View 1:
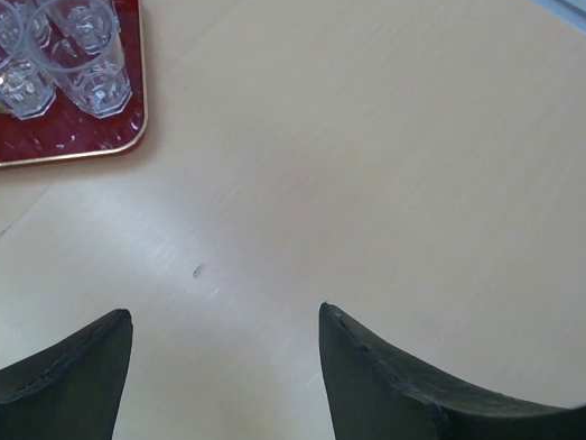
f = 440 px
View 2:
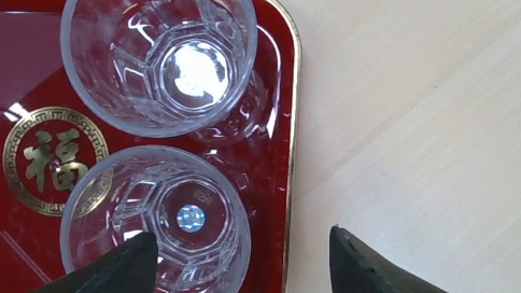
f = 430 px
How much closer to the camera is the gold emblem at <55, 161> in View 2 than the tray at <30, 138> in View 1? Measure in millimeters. 144 mm
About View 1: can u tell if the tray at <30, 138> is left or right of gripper left
